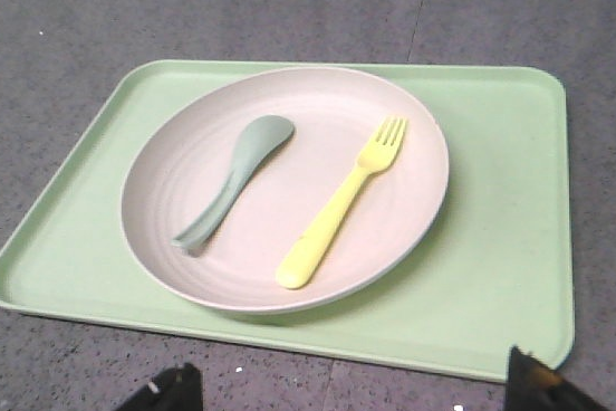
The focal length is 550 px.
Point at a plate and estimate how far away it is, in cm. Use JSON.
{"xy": [336, 104], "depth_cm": 44.2}
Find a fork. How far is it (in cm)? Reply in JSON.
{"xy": [381, 149], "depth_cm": 40.8}
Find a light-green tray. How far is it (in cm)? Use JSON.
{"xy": [484, 287], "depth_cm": 33.4}
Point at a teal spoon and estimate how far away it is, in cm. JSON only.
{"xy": [267, 132], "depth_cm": 42.1}
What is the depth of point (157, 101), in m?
0.49
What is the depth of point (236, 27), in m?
0.56
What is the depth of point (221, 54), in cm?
53.1
